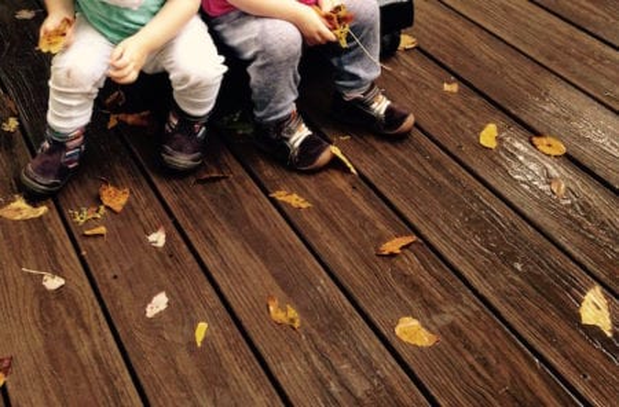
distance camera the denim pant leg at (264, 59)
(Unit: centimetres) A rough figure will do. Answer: 149
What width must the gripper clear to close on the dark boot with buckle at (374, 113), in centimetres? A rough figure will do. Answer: 7
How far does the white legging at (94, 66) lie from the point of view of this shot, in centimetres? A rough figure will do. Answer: 143
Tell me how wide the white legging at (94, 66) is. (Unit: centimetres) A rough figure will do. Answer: 26
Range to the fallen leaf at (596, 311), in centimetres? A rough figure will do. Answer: 139
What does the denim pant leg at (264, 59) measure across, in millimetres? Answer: 89
